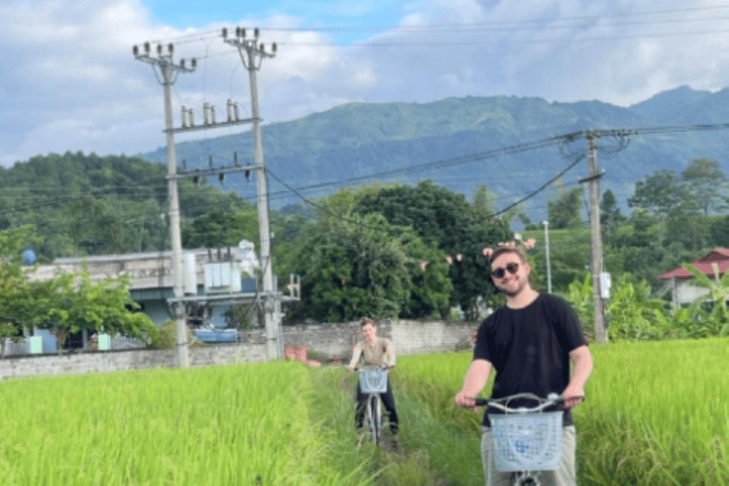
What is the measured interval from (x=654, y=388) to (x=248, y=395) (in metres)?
3.74

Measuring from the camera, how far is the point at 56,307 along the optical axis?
4266 centimetres

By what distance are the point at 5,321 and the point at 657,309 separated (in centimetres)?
2290

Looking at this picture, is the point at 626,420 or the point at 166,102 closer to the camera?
the point at 626,420

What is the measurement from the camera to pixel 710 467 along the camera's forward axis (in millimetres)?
6555

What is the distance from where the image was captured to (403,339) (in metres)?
54.0

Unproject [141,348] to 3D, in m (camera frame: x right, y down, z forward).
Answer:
(-8.39, 3.99, 44.81)

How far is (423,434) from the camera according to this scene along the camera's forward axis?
43.6ft

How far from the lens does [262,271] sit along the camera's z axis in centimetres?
3950

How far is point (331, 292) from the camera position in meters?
54.3

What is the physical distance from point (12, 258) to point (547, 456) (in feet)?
135

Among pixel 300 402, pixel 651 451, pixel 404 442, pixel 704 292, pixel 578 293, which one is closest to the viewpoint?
pixel 651 451

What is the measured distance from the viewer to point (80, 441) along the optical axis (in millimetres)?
6215

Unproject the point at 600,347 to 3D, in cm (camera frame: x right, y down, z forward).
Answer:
(495, 220, 2492)

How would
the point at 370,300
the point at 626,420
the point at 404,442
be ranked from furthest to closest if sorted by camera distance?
the point at 370,300, the point at 404,442, the point at 626,420

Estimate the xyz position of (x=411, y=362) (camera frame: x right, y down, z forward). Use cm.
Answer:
(98, 249, 2483)

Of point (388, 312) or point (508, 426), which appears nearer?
point (508, 426)

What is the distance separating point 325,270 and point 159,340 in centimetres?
946

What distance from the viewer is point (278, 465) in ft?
17.6

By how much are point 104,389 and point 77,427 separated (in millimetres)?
5503

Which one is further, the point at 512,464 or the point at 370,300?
the point at 370,300

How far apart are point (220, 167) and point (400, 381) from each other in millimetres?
19466

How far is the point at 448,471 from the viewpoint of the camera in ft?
37.9
